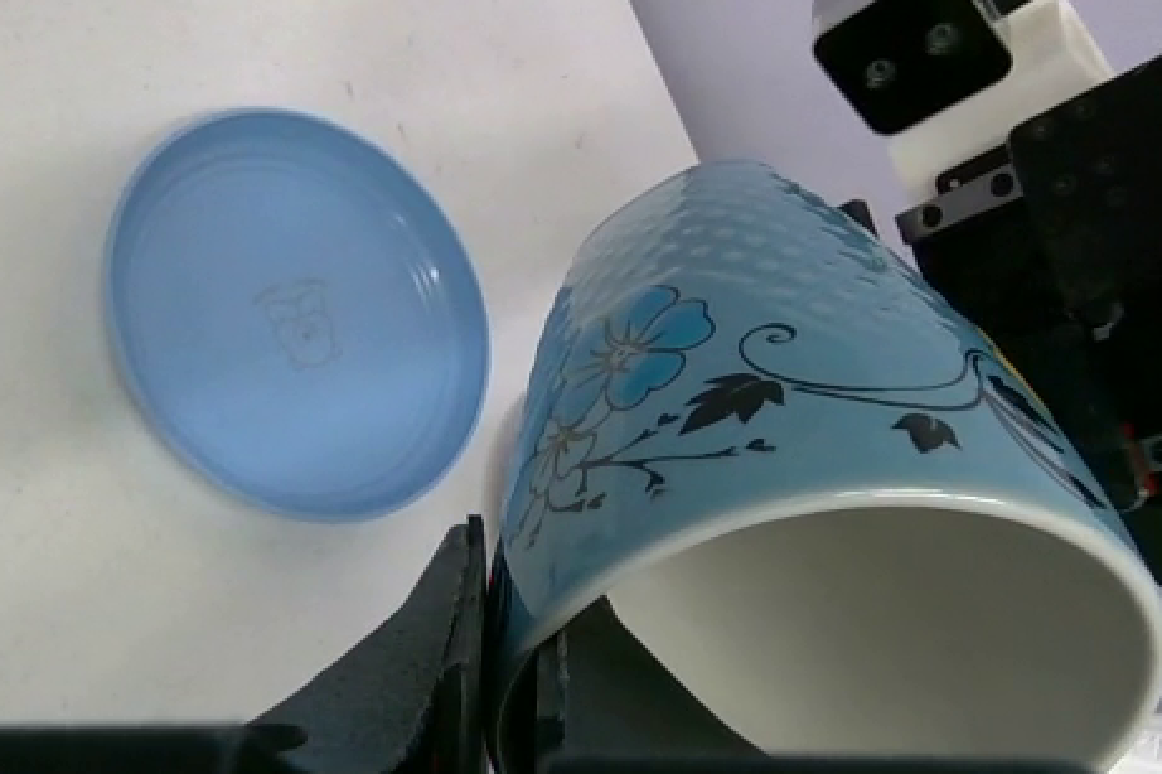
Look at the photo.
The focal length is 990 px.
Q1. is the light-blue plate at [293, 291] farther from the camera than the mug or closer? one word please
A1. farther

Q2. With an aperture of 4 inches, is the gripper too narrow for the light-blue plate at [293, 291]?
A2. yep

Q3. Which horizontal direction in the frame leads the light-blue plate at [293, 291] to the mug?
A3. right

